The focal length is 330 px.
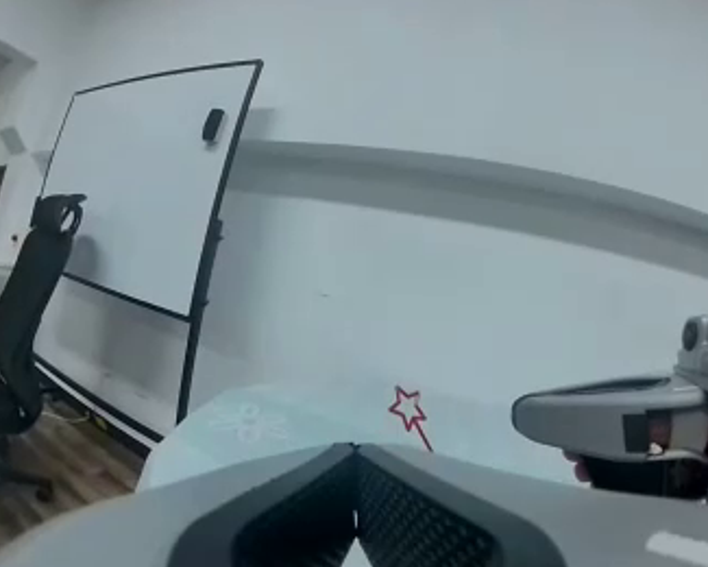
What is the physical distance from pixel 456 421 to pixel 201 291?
2.715ft

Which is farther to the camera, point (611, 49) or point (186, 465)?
point (611, 49)

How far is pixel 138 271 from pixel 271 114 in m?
0.744

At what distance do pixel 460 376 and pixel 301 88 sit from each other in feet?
3.822

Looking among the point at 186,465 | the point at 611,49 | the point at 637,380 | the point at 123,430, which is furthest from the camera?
the point at 123,430

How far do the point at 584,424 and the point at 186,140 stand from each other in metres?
1.273

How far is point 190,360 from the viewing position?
951mm

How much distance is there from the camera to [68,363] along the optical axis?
5.056 feet

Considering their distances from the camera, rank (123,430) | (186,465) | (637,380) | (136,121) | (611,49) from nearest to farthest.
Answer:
(637,380) < (186,465) < (611,49) < (136,121) < (123,430)

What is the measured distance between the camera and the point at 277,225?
124.8 centimetres

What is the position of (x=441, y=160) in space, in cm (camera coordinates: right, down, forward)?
(27.7, -39.3, 99.2)

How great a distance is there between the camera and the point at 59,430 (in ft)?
4.301

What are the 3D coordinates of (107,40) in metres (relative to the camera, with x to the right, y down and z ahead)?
(-1.603, -1.591, 1.555)

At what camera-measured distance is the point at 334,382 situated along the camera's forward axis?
113.9 centimetres

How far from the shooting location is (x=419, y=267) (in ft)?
3.598

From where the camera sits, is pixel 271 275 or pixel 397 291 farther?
pixel 271 275

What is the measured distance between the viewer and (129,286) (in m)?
1.041

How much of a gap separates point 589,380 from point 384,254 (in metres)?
0.812

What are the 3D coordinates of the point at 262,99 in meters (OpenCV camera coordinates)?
(-0.351, -0.709, 1.146)

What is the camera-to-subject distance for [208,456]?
42.6 cm

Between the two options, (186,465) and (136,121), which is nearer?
(186,465)

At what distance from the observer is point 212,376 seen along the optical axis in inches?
50.28

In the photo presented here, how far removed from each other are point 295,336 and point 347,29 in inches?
47.15
